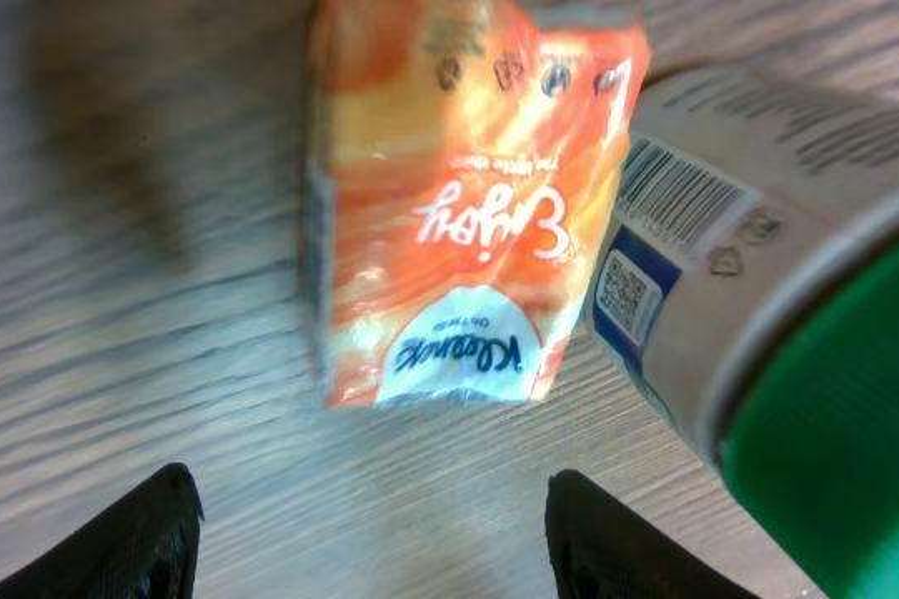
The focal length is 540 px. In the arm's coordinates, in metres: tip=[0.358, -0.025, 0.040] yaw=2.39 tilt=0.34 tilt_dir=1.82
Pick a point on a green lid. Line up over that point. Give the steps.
Green lid: pixel (858, 416)
Going straight down, the gripper lands at: (358, 413)
Error right in the image ≈ 0.051 m
Error up in the image ≈ 0.035 m
Image right, in the arm's axes = (cos(yaw), sin(yaw)) = (cos(2.39), sin(2.39)) = (-0.731, 0.683)
Image up, in the arm's axes = (-sin(yaw), cos(yaw)) = (-0.683, -0.731)
Move = error right * image right + error up * image up = 0.051 * (-0.731, 0.683) + 0.035 * (-0.683, -0.731) = (-0.061, 0.009) m
Target = tip + move = (0.358, -0.025) + (-0.061, 0.009) = (0.297, -0.016) m
Length of the move = sqrt((-0.061)^2 + 0.009^2) = 0.062 m
Lined up before moving (within 0.02 m)? 0.062 >= 0.02, so no
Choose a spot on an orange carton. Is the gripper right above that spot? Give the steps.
Orange carton: pixel (460, 217)
Going straight down, the gripper lands at: (358, 413)
Error right in the image ≈ 0.018 m
Error up in the image ≈ 0.044 m
Image right, in the arm's axes = (cos(yaw), sin(yaw)) = (cos(2.39), sin(2.39)) = (-0.731, 0.683)
Image up, in the arm's axes = (-sin(yaw), cos(yaw)) = (-0.683, -0.731)
Move = error right * image right + error up * image up = 0.018 * (-0.731, 0.683) + 0.044 * (-0.683, -0.731) = (-0.043, -0.020) m
Target = tip + move = (0.358, -0.025) + (-0.043, -0.020) = (0.315, -0.045) m
Length of the move = sqrt((-0.043)^2 + (-0.020)^2) = 0.047 m
Lined up (within 0.02 m)? 0.047 >= 0.02, so no
